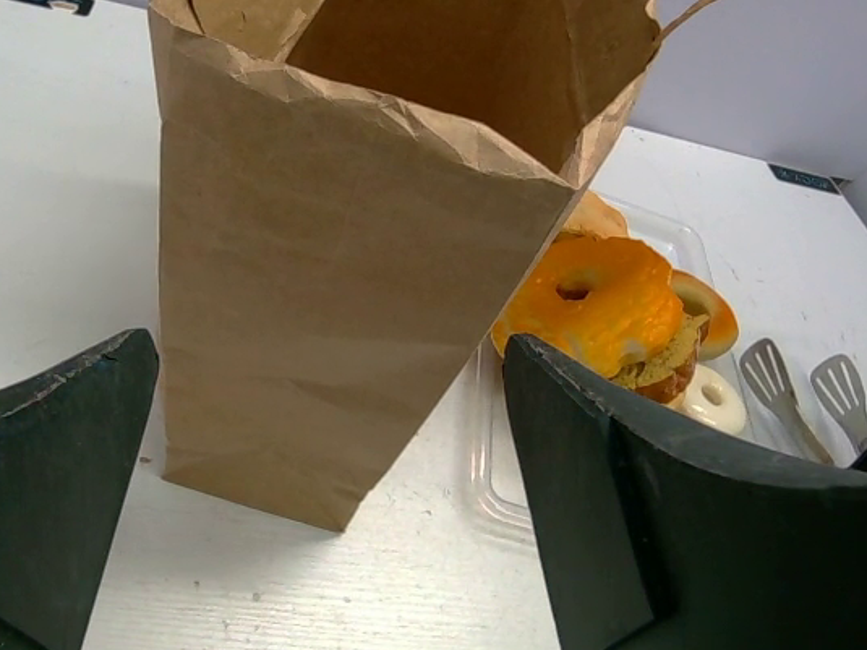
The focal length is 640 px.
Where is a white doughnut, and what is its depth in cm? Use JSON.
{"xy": [712, 402], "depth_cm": 52.0}
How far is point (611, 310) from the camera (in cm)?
43.6
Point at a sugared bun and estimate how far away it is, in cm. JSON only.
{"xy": [702, 300], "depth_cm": 56.2}
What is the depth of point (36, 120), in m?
0.54
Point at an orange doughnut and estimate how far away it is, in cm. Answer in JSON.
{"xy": [600, 300], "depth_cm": 44.8}
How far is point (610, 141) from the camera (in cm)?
19.5
